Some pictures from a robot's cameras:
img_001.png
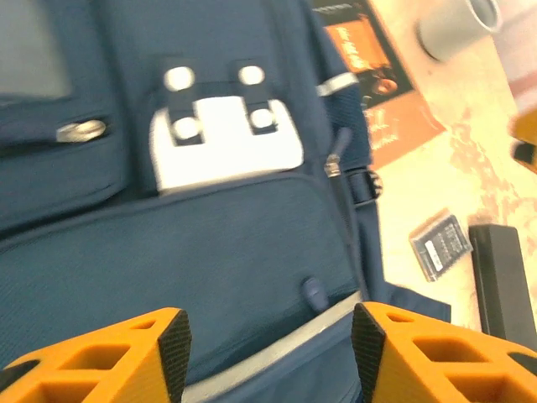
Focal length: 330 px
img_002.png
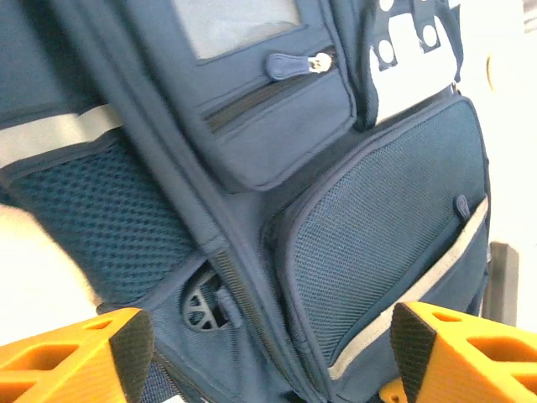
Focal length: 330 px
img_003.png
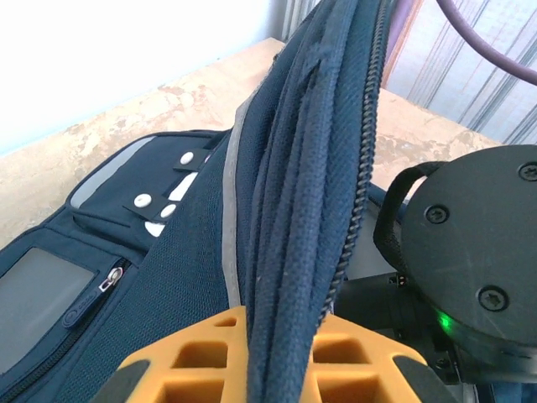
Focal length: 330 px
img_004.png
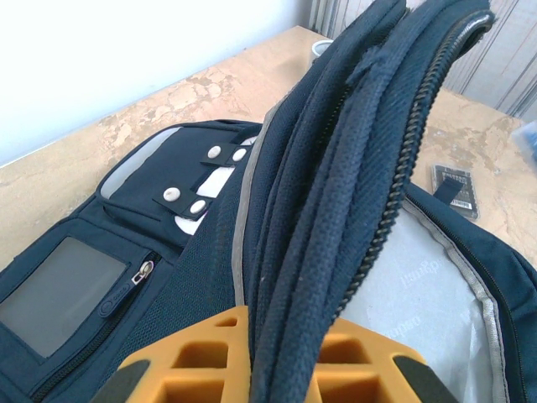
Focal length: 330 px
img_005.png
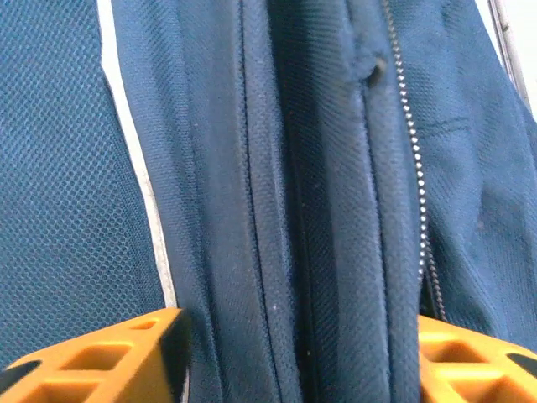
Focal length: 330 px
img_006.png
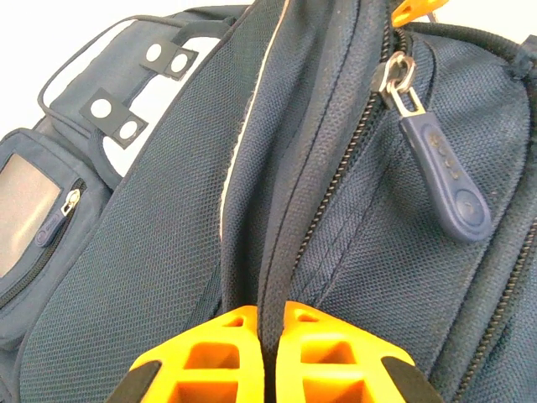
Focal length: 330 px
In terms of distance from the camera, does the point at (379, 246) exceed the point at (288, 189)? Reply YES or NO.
YES
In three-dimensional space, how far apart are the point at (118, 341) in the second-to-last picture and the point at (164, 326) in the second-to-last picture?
Close to 0.4 inches.
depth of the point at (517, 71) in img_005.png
I'd estimate 7.3 inches.
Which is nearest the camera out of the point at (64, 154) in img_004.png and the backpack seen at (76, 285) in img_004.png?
The backpack seen at (76, 285) in img_004.png is nearer.
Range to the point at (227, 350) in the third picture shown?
2.7 inches or so.
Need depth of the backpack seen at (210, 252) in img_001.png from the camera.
It's 8.0 inches away.
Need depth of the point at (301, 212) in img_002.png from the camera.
About 6.8 inches.
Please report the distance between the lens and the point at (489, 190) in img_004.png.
18.3 inches, roughly.
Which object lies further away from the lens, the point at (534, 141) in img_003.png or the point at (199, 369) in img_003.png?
That would be the point at (534, 141) in img_003.png.
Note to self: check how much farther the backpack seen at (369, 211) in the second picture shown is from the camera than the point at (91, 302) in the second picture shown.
1.9 inches farther.
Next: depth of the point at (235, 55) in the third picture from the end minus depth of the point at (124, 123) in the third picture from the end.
Roughly 7.1 inches.
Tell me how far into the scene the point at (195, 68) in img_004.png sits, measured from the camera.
It's roughly 24.0 inches from the lens.
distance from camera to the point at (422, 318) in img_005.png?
Looks like 3.1 inches.
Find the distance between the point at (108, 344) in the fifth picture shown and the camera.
Depth: 2.8 inches.
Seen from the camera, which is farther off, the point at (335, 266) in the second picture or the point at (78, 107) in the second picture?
My answer is the point at (335, 266) in the second picture.
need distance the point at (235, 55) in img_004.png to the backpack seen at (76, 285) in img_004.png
Just about 21.4 inches.
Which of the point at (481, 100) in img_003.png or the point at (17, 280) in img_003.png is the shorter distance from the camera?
The point at (17, 280) in img_003.png is nearer the lens.
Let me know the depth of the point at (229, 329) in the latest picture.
2.9 inches from the camera.
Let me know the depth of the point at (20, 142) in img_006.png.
It's roughly 10.4 inches from the lens.
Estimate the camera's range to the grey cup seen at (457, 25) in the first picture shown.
I'd say 16.6 inches.
